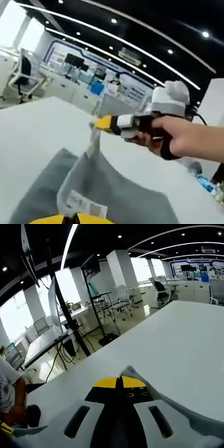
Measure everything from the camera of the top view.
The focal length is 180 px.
So is point (x=192, y=52) further from the camera than 200 cm, would you say? Answer in JSON.
=> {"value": true}
So is point (x=156, y=29) further from the camera than 160 cm, would you say? Answer in JSON.
=> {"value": true}
So is the grey towel @ (x=145, y=215) further from the camera than 80 cm, would you say? Answer in JSON.
=> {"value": false}
So is point (x=70, y=157) further from the camera than 20 cm, would you say? Answer in JSON.
=> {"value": true}
